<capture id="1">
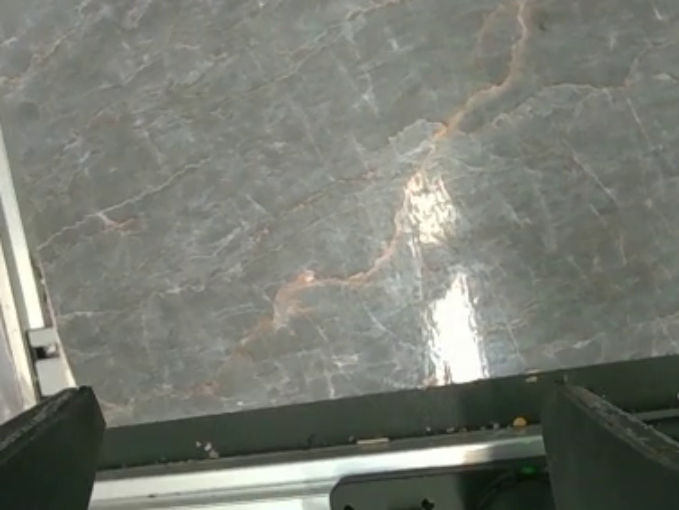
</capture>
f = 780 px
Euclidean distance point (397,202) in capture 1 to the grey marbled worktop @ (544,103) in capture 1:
8.1 cm.
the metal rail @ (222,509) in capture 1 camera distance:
41.4 cm.
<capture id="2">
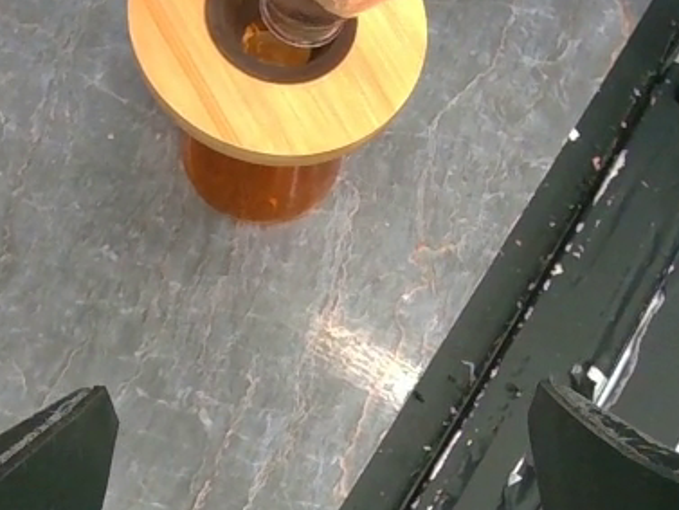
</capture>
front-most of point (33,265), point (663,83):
Point (33,265).
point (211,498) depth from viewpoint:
39.3 cm.
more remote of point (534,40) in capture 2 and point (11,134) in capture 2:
Point (534,40) in capture 2.
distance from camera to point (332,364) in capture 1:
39.4 cm.
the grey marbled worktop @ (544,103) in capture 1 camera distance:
36.0 cm.
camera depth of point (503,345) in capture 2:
44.6 cm.
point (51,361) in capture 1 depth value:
43.5 cm.
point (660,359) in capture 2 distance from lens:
45.5 cm.
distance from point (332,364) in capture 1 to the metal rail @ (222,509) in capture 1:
10.3 cm.
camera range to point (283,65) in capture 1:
38.8 cm.
